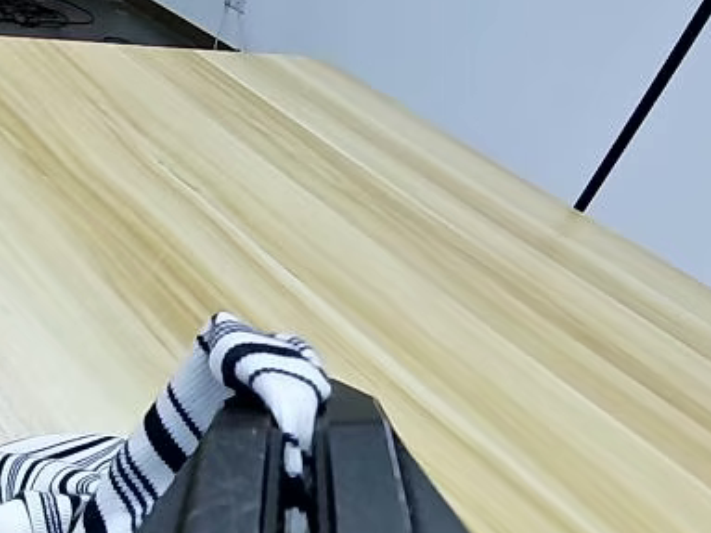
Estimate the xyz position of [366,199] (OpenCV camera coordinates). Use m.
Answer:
(0.011, -0.072, 0.649)

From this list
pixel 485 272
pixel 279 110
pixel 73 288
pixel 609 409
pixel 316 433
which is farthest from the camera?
pixel 279 110

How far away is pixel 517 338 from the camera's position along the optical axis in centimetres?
50.8

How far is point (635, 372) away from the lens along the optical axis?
20.60 inches

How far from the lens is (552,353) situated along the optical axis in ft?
1.66

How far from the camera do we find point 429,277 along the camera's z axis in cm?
54.8

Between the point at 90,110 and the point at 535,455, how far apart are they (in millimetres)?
544

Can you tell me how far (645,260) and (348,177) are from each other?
1.315ft

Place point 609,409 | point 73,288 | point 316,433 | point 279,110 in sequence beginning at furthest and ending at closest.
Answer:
point 279,110, point 609,409, point 73,288, point 316,433

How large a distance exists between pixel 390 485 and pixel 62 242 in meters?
0.41

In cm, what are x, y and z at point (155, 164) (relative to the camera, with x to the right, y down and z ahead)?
(-19.5, -9.8, 55.8)

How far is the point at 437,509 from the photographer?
0.214 feet

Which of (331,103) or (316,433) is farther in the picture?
(331,103)

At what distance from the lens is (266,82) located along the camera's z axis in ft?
2.85

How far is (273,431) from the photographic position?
2.97 inches

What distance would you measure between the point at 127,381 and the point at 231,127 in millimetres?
442

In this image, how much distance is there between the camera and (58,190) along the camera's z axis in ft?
1.52

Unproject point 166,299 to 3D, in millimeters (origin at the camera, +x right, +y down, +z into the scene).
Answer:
(-135, 23, 393)

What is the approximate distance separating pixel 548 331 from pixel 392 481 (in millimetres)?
500

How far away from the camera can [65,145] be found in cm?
52.9

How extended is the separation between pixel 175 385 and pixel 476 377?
14.44 inches

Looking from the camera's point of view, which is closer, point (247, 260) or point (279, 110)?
point (247, 260)

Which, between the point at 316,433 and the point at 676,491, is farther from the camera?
the point at 676,491
